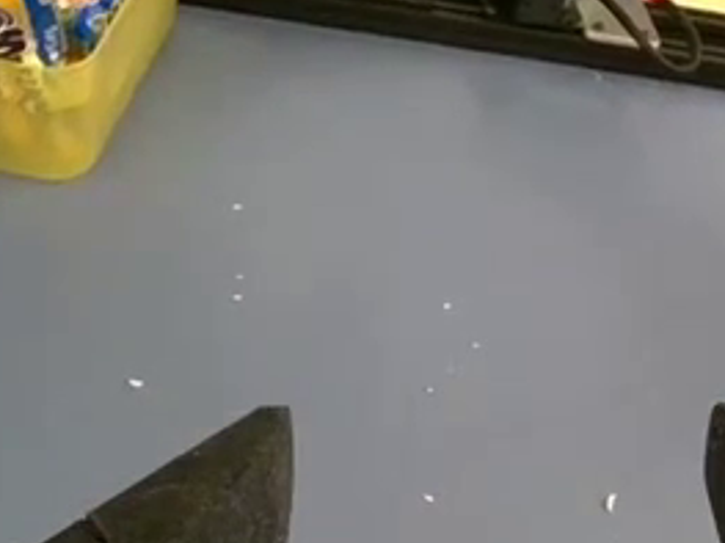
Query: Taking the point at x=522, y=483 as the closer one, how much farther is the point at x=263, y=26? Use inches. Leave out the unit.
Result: 8
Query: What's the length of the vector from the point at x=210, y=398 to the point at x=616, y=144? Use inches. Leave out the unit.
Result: 11
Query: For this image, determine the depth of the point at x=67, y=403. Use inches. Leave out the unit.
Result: 13
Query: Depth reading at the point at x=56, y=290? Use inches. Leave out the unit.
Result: 14
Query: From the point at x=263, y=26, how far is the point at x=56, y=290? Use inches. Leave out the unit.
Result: 9
